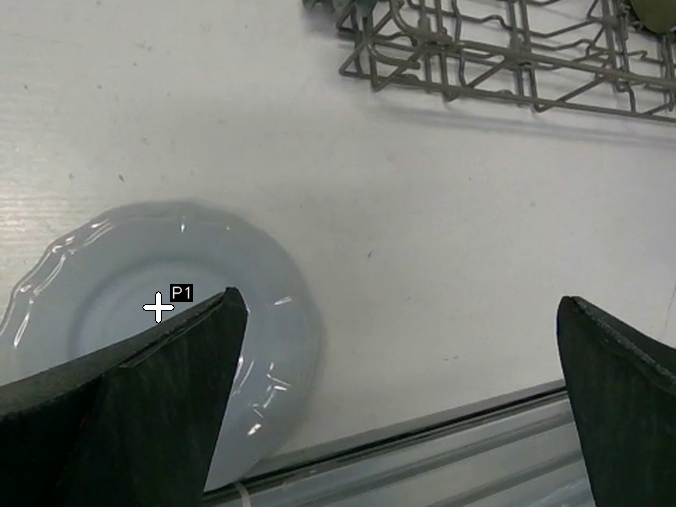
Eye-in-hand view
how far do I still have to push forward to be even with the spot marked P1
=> 7.4cm.
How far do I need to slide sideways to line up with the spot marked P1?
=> Left 13.5cm.
